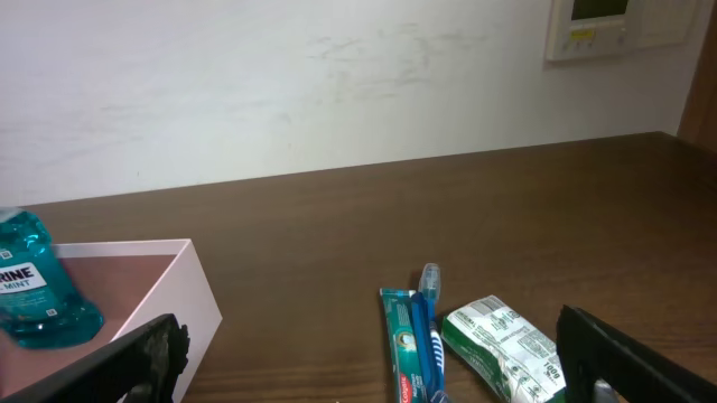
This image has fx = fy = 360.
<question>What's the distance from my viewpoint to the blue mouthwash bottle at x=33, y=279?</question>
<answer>0.291 m</answer>
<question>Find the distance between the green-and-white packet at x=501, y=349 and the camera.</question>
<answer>0.247 m</answer>
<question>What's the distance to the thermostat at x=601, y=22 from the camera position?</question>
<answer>0.532 m</answer>
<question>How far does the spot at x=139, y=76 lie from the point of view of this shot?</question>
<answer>0.540 m</answer>
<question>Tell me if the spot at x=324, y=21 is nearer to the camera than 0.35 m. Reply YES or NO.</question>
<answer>NO</answer>
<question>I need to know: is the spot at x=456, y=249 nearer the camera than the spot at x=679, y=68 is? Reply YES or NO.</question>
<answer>YES</answer>
